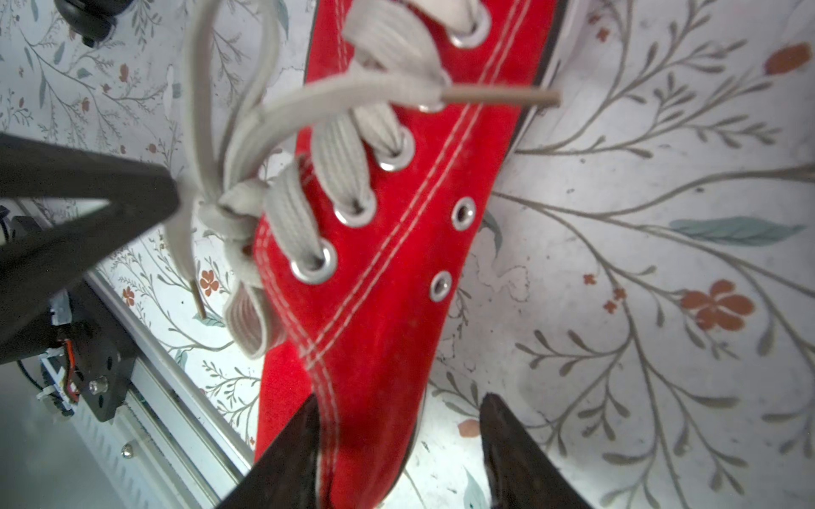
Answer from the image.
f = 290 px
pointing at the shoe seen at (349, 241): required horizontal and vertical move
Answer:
1.3 centimeters left, then 6.0 centimeters up.
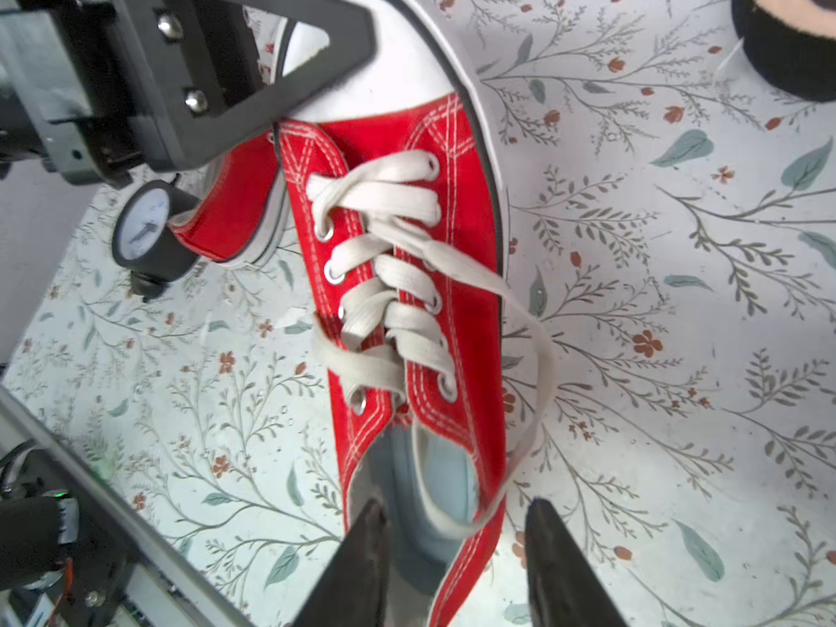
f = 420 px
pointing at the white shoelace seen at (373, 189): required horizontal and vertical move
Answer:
3.1 centimeters left, then 5.2 centimeters up.
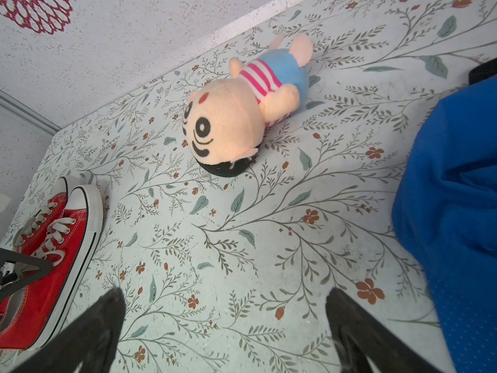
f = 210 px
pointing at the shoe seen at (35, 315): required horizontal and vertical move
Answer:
28.1 centimeters left, then 21.0 centimeters down.
